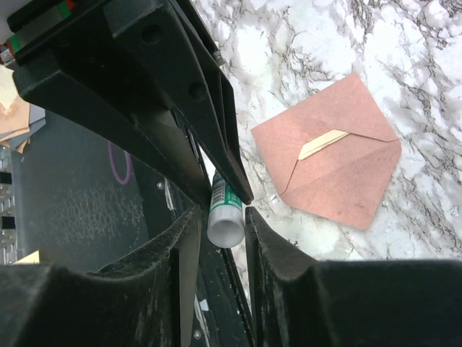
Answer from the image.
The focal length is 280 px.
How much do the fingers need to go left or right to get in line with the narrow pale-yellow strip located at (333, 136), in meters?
Should be 0.140 meters to the right.
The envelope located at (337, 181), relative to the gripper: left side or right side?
I'm going with right.
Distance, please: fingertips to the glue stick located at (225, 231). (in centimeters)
Around 1.0 centimeters to the glue stick located at (225, 231).
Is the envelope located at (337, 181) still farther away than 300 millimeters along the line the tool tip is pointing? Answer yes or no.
no
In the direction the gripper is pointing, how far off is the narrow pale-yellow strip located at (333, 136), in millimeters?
About 200 millimeters, forward only.
